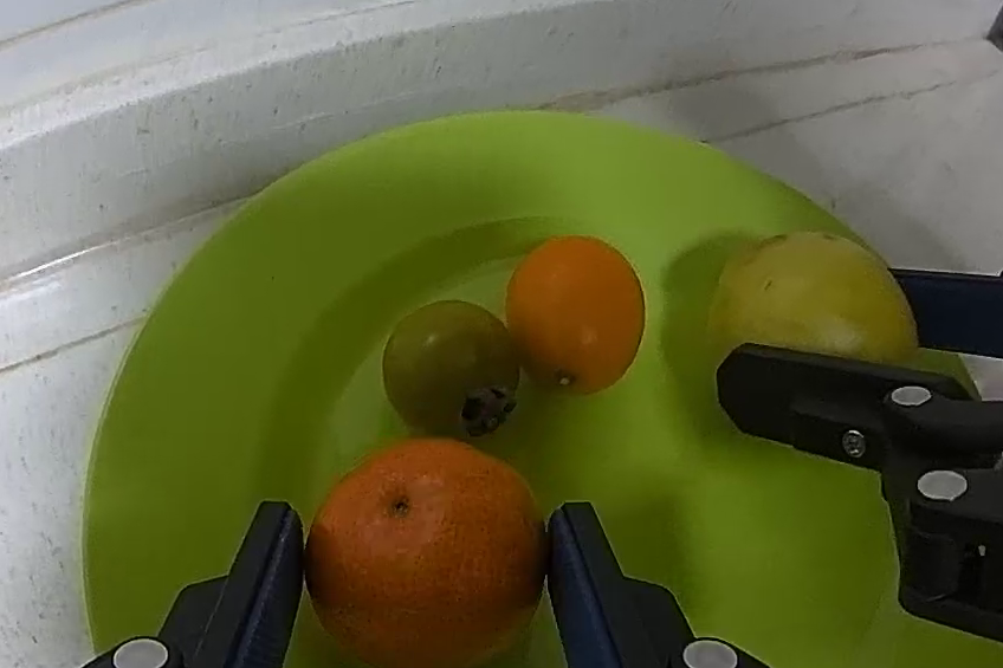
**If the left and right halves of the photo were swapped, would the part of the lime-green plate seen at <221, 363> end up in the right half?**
yes

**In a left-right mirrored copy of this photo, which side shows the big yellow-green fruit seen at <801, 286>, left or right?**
left

